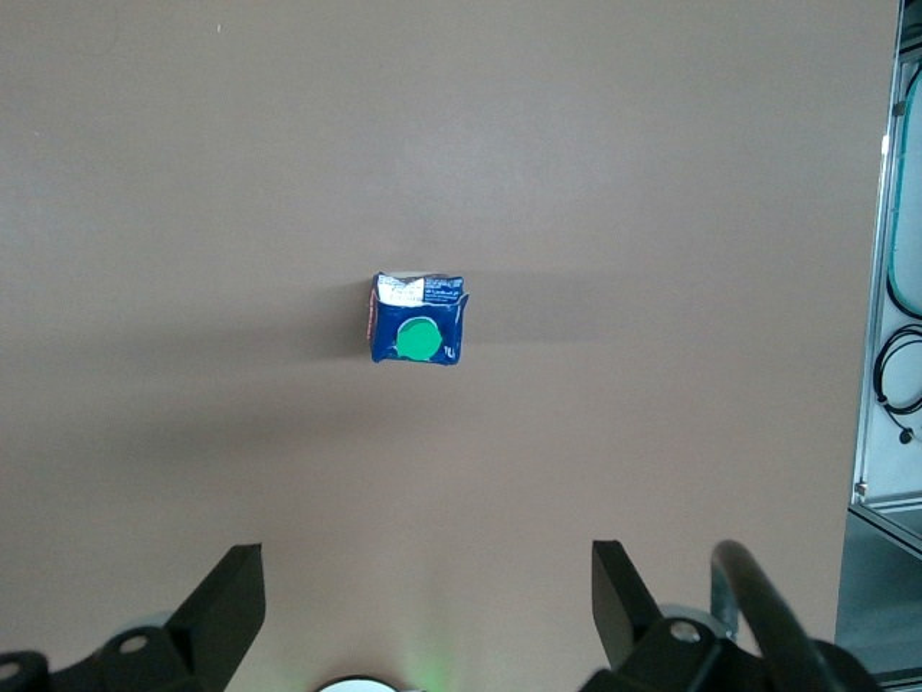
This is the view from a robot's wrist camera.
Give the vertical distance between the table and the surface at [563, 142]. Its height is 0.0 centimeters.
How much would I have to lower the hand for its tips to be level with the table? The tips are 46.3 centimeters up.
